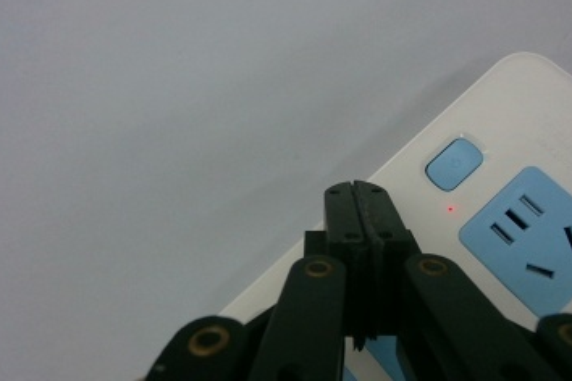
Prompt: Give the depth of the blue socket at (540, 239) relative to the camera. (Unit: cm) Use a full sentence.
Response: The estimated depth of the blue socket at (540, 239) from the camera is 10.6 cm.

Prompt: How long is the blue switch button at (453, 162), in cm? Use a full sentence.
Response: The object referred to as the blue switch button at (453, 162) is roughly 1.9 cm long.

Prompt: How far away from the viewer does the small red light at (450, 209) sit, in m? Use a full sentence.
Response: From the lens, the small red light at (450, 209) is about 0.111 m away.

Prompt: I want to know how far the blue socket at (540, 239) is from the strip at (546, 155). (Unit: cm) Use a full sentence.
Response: The Euclidean distance from the blue socket at (540, 239) to the strip at (546, 155) measures 2.8 cm.

